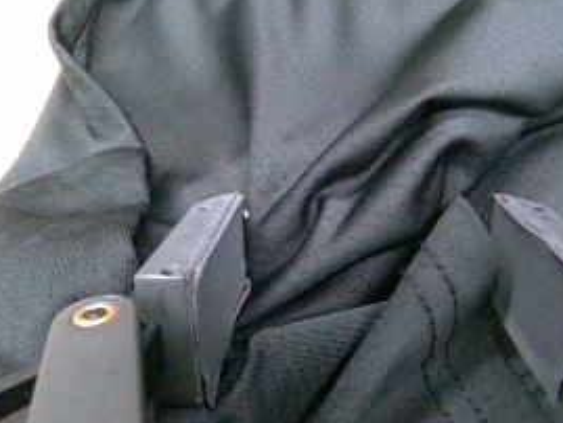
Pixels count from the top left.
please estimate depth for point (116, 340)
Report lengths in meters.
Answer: 0.064
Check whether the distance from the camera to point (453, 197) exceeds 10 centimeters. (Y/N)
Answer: Y
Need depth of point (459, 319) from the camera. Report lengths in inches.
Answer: 3.7
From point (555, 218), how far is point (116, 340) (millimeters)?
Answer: 81
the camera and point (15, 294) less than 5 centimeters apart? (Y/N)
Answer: N
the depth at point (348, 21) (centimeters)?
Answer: 17.4
